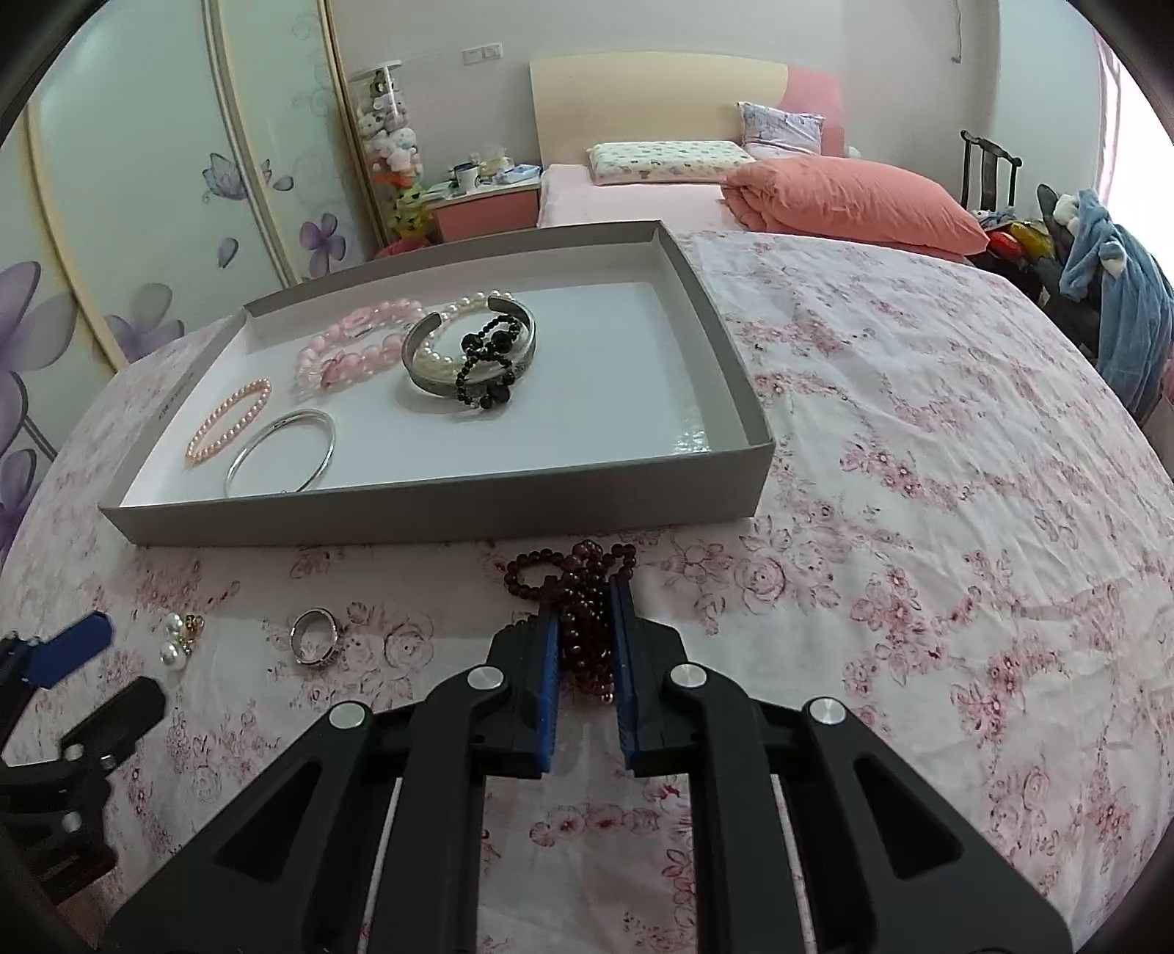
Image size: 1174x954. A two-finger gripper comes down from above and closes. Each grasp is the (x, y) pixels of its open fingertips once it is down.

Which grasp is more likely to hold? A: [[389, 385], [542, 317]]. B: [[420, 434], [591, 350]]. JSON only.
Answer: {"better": "A", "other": "slips"}

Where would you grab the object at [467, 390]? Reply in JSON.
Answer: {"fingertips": [[391, 390], [539, 316]]}

